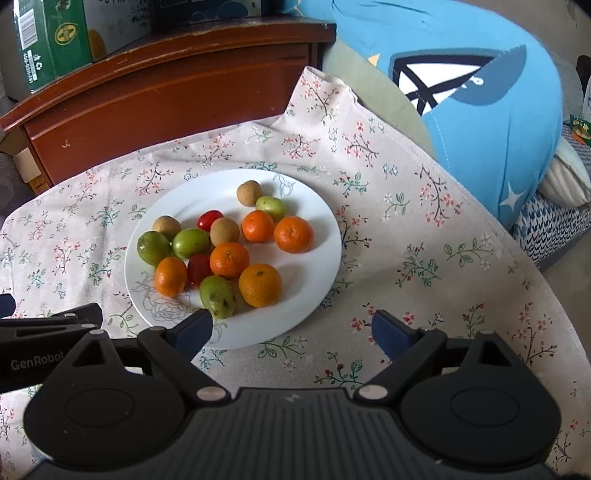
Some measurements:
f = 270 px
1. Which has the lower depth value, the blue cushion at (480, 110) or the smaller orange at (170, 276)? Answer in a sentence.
Checking the blue cushion at (480, 110) against the smaller orange at (170, 276), the one with less depth is the blue cushion.
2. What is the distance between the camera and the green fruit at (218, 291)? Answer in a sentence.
The range from the camera to the green fruit at (218, 291) is 197 millimetres.
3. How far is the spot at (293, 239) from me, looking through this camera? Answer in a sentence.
Measured from the camera, the spot at (293, 239) is 231 millimetres away.
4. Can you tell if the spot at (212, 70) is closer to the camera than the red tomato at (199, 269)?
No.
